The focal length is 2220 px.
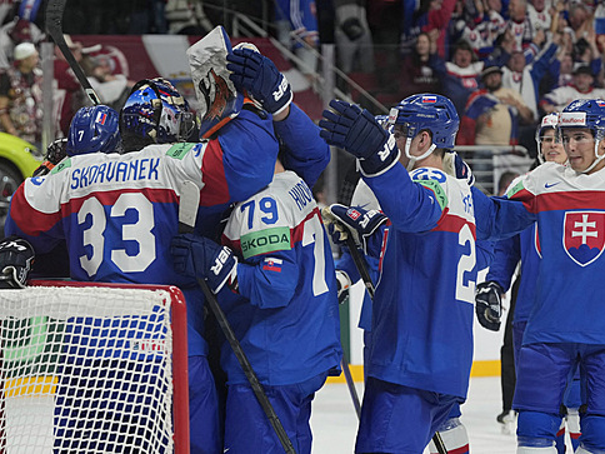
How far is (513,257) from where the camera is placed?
8234mm

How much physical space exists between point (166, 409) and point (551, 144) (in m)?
4.58

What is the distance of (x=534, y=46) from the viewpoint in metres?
17.5

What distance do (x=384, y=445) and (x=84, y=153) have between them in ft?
3.64

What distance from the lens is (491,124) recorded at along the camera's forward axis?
15.3 metres

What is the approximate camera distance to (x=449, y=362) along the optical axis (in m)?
5.38

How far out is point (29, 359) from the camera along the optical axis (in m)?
5.36

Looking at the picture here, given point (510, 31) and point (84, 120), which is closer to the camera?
point (84, 120)

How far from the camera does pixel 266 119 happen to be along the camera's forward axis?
5150 mm

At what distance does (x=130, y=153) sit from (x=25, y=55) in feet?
30.0

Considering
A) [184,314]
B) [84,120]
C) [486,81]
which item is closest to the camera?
[184,314]

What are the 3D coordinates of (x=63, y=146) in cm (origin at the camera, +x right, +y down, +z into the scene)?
(-78, -26, 725)

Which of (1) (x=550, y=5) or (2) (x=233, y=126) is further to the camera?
(1) (x=550, y=5)

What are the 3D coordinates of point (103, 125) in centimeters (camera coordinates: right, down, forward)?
(-51, -26, 567)

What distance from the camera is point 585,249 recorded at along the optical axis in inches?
275

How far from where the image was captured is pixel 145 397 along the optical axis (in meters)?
4.98

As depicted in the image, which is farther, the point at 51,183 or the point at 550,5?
the point at 550,5

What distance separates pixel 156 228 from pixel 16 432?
567 mm

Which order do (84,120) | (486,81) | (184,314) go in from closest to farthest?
(184,314)
(84,120)
(486,81)

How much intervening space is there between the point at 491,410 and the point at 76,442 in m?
7.00

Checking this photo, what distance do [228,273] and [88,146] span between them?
84 cm

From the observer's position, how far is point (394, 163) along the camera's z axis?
16.1 feet

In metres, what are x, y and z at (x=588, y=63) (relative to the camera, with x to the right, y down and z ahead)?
(2.17, -1.25, 16.90)
